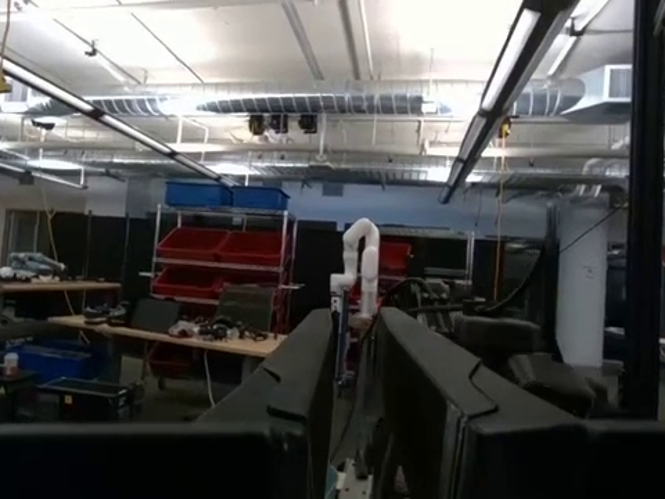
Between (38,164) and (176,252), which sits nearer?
(176,252)

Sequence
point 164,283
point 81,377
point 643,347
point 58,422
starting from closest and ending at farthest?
point 643,347 < point 58,422 < point 81,377 < point 164,283

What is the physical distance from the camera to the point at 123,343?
10.992ft

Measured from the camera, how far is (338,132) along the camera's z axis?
186.34 inches

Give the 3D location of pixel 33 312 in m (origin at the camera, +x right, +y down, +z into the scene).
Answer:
(-2.334, 0.493, 3.358)

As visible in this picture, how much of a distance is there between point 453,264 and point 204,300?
2321 millimetres

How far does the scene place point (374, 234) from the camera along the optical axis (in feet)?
9.086

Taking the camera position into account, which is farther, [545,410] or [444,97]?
[444,97]

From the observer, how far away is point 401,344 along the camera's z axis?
8.6cm

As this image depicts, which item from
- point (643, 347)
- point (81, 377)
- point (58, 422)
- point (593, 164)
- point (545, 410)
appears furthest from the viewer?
point (593, 164)

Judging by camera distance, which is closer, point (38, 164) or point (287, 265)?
point (287, 265)

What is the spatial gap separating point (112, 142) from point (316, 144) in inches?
89.60

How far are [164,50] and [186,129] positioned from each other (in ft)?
4.211

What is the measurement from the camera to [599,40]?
3.313 m

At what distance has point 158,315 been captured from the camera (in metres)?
2.957

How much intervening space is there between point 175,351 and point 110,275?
1.596 metres

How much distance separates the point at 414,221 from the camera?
199.72 inches

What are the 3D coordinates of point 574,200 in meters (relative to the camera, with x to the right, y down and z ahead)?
(2.718, -0.553, 5.175)

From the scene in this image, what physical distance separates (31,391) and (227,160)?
129.28 inches

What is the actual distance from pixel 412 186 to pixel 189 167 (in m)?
2.524

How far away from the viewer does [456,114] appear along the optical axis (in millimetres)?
3700

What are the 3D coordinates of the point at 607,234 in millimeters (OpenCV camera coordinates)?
(3044, -160, 5100)

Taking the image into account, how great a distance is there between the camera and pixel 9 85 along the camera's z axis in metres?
1.989
